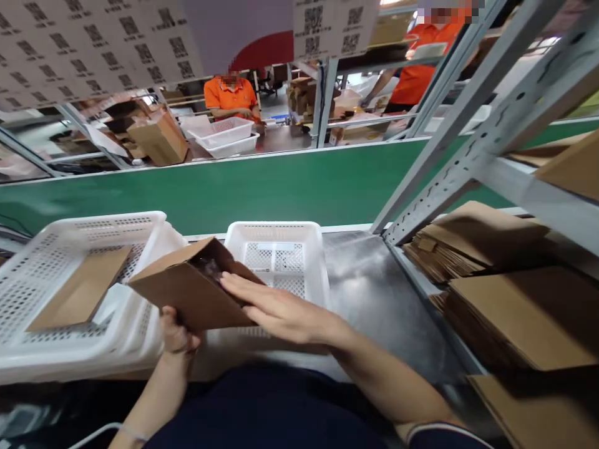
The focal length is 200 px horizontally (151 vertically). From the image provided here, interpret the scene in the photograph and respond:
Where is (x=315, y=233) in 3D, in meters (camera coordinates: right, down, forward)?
(0.046, 0.037, 0.670)

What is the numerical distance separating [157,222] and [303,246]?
0.51 meters

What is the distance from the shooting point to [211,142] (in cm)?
121.2

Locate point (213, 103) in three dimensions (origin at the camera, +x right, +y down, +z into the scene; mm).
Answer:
(-684, -1286, 1442)

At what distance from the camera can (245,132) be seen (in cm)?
128.1

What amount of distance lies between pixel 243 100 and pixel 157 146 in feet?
2.87

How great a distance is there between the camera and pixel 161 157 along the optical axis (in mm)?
1199

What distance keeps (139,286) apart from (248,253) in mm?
466

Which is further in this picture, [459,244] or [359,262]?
[359,262]

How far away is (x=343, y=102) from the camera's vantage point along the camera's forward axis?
2004 mm

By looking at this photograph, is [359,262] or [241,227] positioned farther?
[359,262]

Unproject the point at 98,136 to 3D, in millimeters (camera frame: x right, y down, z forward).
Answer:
(-1315, -775, 1029)

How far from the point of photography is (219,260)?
289 mm

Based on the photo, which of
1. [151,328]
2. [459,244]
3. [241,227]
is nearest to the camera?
[151,328]

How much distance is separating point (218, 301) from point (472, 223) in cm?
68.2

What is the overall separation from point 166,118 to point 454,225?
1.70 m

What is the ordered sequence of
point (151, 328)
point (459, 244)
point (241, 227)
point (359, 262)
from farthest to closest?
point (359, 262) > point (241, 227) > point (459, 244) > point (151, 328)

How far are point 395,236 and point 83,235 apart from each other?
1.02 m

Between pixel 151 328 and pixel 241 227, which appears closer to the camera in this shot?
pixel 151 328

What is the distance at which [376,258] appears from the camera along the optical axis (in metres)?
0.81

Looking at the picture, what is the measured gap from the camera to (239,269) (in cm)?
30.7

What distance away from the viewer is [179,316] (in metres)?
0.27

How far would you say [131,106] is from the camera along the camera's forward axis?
61.06 inches
